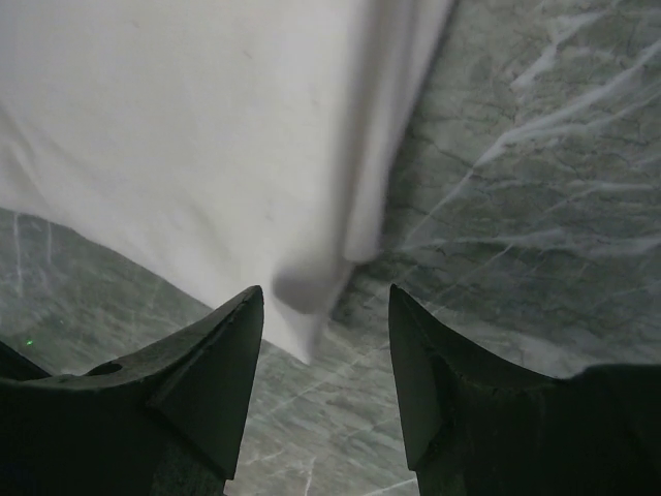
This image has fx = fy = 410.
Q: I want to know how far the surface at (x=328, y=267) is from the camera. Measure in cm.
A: Approximately 15.7 centimeters.
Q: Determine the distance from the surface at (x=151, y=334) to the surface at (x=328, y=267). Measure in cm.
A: Approximately 16.7 centimeters.
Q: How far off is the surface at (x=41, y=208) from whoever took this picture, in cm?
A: Approximately 23.9 centimeters.
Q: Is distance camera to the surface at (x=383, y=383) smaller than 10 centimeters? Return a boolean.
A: False
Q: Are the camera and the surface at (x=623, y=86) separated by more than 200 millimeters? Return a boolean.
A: False
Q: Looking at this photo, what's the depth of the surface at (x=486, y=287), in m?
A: Approximately 0.141 meters.
